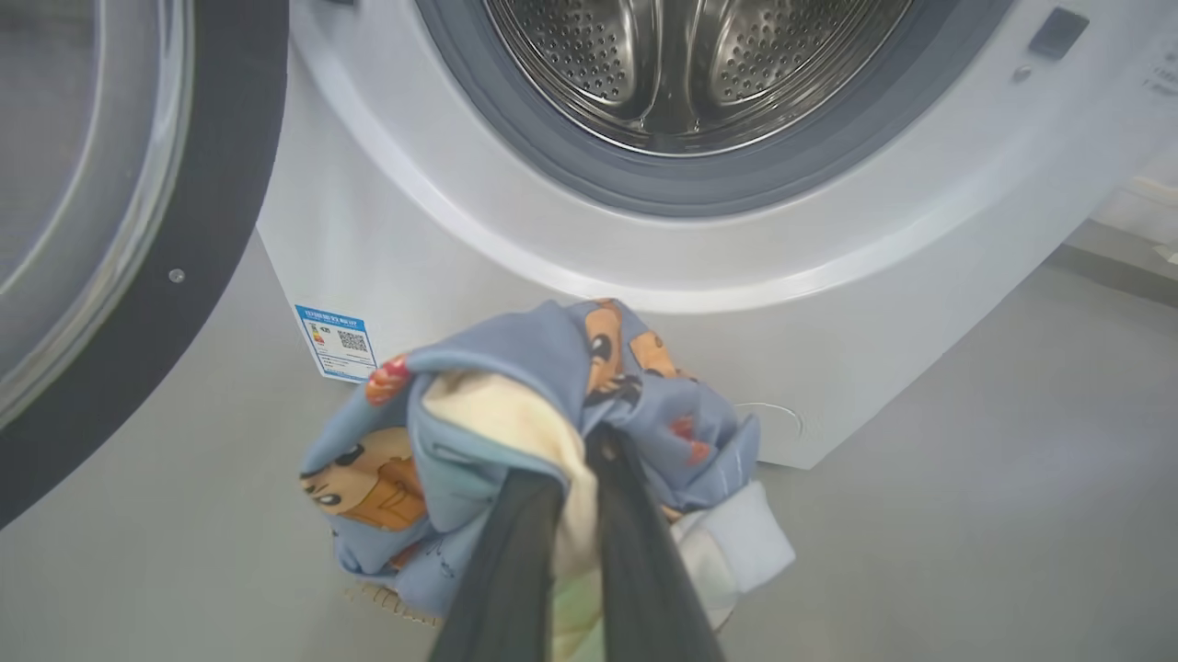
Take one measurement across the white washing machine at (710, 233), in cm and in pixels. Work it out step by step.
Actual size ≈ 56.6 cm
Edges: (261, 233), (1068, 233)
Size in pixels = 1068 − 261 = 807 px
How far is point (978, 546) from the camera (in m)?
0.506
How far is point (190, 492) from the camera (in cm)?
40.5
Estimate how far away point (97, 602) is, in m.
0.337
